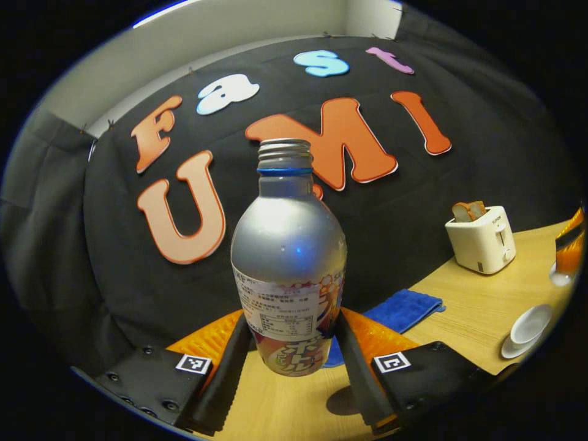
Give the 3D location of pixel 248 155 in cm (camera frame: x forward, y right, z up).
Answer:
(46.0, -11.4, 18.5)

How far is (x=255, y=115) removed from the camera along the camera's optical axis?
0.47 m

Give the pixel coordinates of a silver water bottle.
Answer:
(288, 257)

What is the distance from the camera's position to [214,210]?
45.1 cm

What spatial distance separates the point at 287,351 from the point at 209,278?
40.4 cm

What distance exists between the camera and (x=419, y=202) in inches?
18.22

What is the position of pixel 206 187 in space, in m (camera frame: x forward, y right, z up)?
(0.455, -0.222, 0.097)

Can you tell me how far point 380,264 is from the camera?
47.1 cm

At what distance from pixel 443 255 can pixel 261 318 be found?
63.2cm

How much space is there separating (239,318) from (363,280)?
425 mm

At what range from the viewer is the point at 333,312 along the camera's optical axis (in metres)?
0.10

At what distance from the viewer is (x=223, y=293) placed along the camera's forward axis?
1.437ft

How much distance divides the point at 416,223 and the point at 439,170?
19.6 cm

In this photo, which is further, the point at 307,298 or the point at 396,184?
the point at 396,184

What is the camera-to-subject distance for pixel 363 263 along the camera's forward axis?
1.529ft

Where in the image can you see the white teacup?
(530, 323)

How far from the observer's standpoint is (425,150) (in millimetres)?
445

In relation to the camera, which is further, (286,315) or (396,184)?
(396,184)
